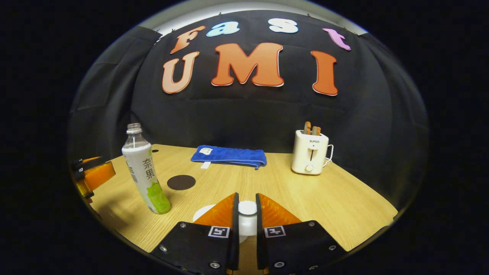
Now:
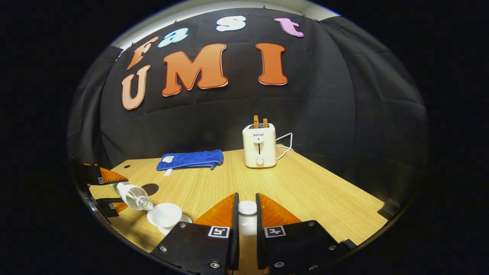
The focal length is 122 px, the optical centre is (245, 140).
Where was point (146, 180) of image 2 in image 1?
[178, 170]
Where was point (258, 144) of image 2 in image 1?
[312, 150]
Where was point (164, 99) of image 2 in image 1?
[212, 88]
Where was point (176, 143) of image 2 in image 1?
[218, 135]
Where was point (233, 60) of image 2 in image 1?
[289, 62]
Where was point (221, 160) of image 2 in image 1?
[265, 161]
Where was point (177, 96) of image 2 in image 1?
[228, 88]
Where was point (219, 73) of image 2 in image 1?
[276, 72]
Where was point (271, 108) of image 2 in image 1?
[319, 117]
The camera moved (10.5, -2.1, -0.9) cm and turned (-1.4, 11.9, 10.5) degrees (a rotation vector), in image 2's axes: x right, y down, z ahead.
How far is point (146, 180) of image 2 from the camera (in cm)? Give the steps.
In image 1: (178, 170)
Lens distortion: too large to triangulate
Depth ≈ 36.0 cm
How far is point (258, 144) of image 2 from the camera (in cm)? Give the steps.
In image 1: (312, 150)
Lens distortion: too large to triangulate
Depth ≈ 43.7 cm
